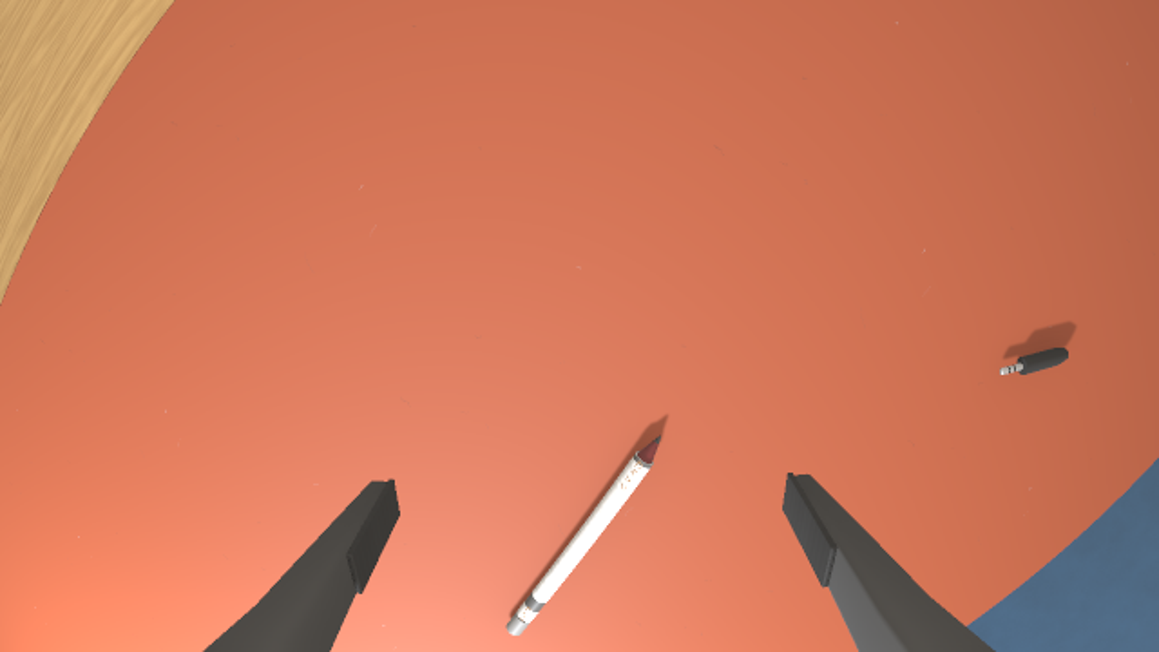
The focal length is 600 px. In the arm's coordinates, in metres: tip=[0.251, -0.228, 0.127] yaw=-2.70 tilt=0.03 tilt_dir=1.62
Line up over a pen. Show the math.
Pen: pixel (585, 536)
Spot straight below the gripper: (592, 336)
Offset right in the image ~ -0.004 m
Offset up in the image ~ -0.094 m
Image right, in the arm's axes = (cos(yaw), sin(yaw)) = (cos(-2.70), sin(-2.70)) = (-0.904, -0.427)
Image up, in the arm's axes = (-sin(yaw), cos(yaw)) = (0.427, -0.904)
Move = offset right * image right + offset up * image up = -0.004 * (-0.904, -0.427) + (-0.094) * (0.427, -0.904) = (-0.037, 0.087) m
Target = tip + move = (0.251, -0.228) + (-0.037, 0.087) = (0.214, -0.141) m
Distance to move = sqrt((-0.037)**2 + 0.087**2) = 0.095 m
Lined up before moving (within 0.02 m)? 0.095 >= 0.02, so no
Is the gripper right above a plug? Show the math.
Plug: pixel (1038, 361)
Spot straight below the gripper: (592, 336)
Offset right in the image ~ 0.219 m
Offset up in the image ~ -0.013 m
Image right, in the arm's axes = (cos(yaw), sin(yaw)) = (cos(-2.70), sin(-2.70)) = (-0.904, -0.427)
Image up, in the arm's axes = (-sin(yaw), cos(yaw)) = (0.427, -0.904)
Move = offset right * image right + offset up * image up = 0.219 * (-0.904, -0.427) + (-0.013) * (0.427, -0.904) = (-0.204, -0.082) m
Target = tip + move = (0.251, -0.228) + (-0.204, -0.082) = (0.047, -0.310) m
Distance to move = sqrt((-0.204)**2 + (-0.082)**2) = 0.220 m
Lined up (within 0.02 m)? 0.220 >= 0.02, so no
